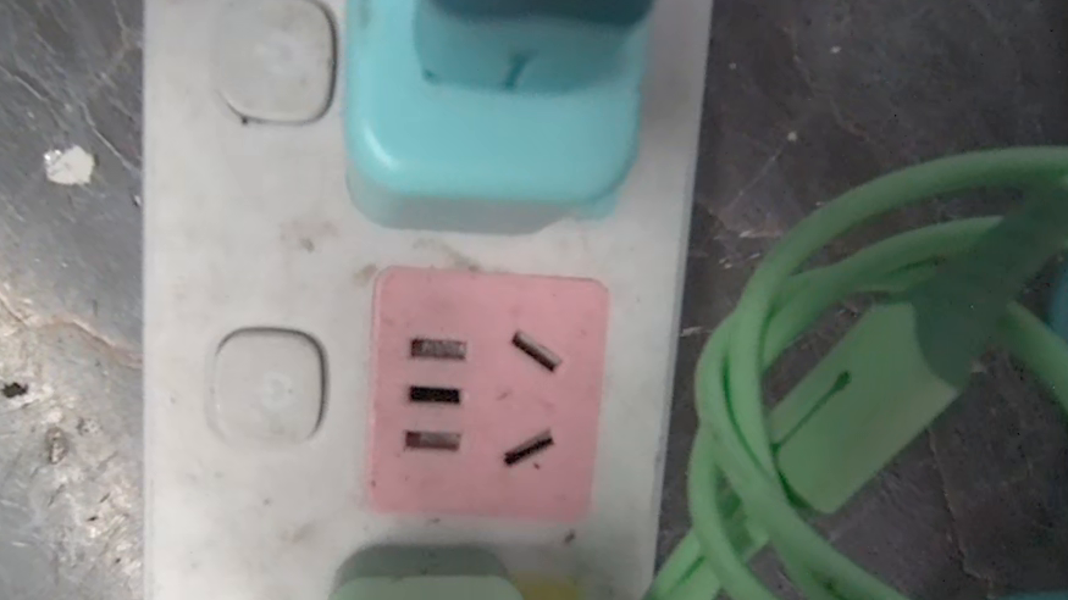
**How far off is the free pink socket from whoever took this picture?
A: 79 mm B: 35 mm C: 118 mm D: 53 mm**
C: 118 mm

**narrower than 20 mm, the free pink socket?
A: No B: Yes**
A: No

